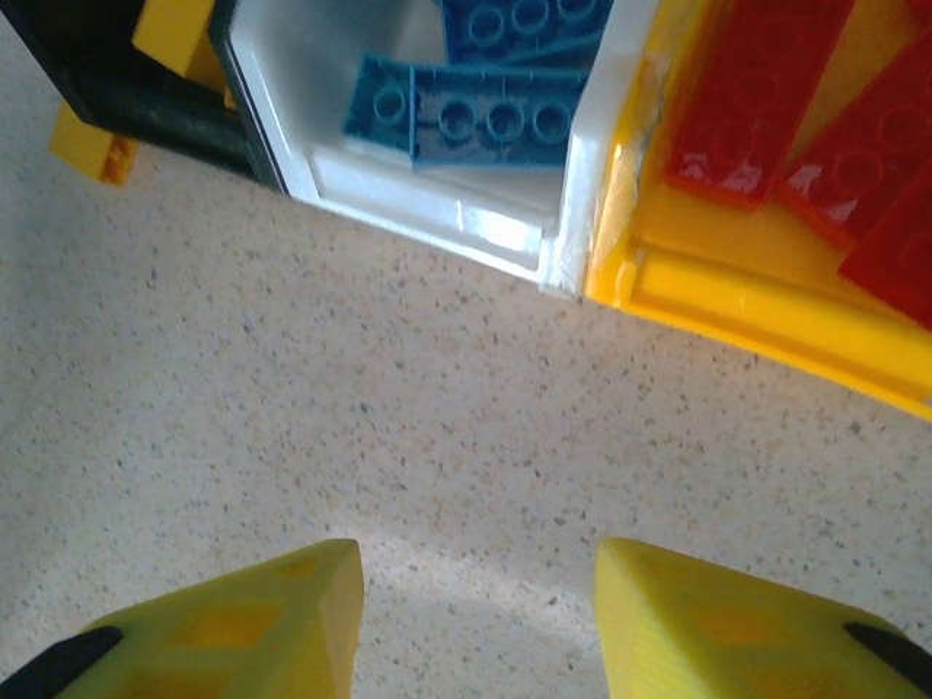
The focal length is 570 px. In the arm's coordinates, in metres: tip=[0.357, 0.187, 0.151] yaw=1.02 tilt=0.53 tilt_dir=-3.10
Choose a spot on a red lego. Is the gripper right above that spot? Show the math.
Red lego: pixel (733, 141)
Spot straight below the gripper: (585, 434)
Gap right in the image ≈ 0.051 m
Gap up in the image ≈ 0.100 m
Image right, in the arm's axes = (cos(yaw), sin(yaw)) = (cos(1.02), sin(1.02)) = (0.523, 0.852)
Image up, in the arm's axes = (-sin(yaw), cos(yaw)) = (-0.852, 0.523)
Move = gap right × image right + gap up × image up = 0.051 × (0.523, 0.852) + 0.100 × (-0.852, 0.523) = (-0.059, 0.096) m
New position = tip + move = (0.357, 0.187) + (-0.059, 0.096) = (0.298, 0.283) m
Distance to move = √((-0.059)² + 0.096²) = 0.113 m
Lined up (within 0.02 m)? 0.113 ≥ 0.02, so no
